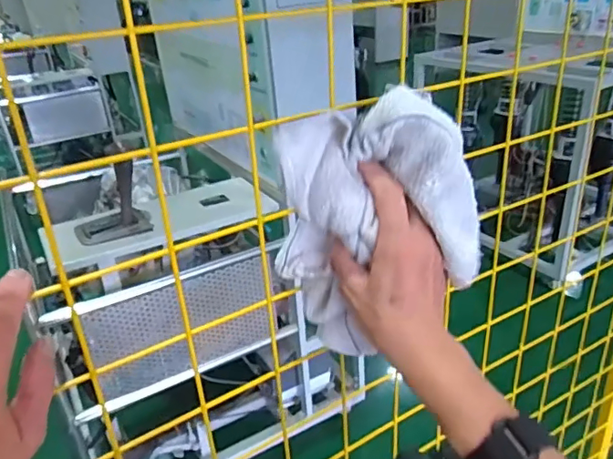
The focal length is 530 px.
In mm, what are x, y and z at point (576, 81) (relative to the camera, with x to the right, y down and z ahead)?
(1118, -615, 2197)

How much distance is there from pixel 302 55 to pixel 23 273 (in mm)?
1071

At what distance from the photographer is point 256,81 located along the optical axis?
51.57 inches

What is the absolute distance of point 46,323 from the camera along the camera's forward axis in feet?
3.767

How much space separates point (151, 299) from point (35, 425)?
3.388ft

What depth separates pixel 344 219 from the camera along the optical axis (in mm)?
370

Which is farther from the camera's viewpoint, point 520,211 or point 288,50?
point 520,211

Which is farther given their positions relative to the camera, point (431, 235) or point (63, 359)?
point (63, 359)

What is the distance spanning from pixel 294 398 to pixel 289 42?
1.093m

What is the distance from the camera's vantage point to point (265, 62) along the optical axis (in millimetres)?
1276

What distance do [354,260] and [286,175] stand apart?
79 millimetres

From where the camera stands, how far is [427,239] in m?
0.372

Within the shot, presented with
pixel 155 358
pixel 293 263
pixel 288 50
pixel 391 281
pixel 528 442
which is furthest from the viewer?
pixel 155 358

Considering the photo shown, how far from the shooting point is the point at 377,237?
36.9 centimetres

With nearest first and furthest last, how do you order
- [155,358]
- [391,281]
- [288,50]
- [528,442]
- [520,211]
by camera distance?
1. [528,442]
2. [391,281]
3. [288,50]
4. [155,358]
5. [520,211]

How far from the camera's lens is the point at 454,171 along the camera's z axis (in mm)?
369

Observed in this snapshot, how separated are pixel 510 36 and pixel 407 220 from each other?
8.375 ft

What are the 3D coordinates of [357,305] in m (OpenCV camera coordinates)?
(0.036, 0.054, 0.377)

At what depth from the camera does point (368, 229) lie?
14.56 inches

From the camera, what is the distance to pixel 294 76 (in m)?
1.293

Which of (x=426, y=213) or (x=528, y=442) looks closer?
(x=528, y=442)

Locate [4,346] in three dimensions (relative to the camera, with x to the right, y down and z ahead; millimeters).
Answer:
(-164, 64, 288)

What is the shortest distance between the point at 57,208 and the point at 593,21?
249.6cm
